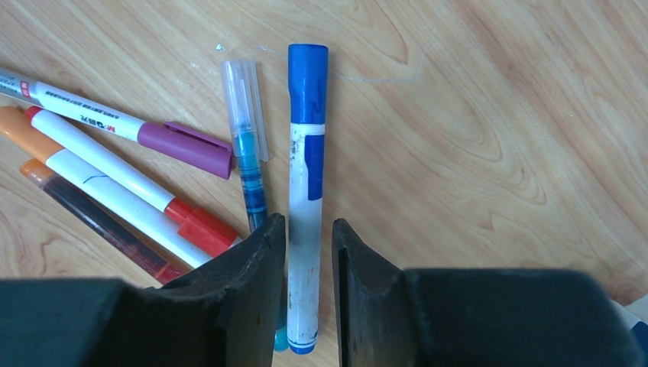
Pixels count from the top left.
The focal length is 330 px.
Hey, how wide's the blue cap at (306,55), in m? 0.015 meters
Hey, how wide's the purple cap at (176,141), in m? 0.015 meters
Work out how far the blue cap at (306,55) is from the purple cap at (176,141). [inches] 2.6 inches
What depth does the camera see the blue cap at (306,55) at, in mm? 126 millimeters
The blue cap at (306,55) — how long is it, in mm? 30 millimeters
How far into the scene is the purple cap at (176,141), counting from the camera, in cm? 14.0 centimeters
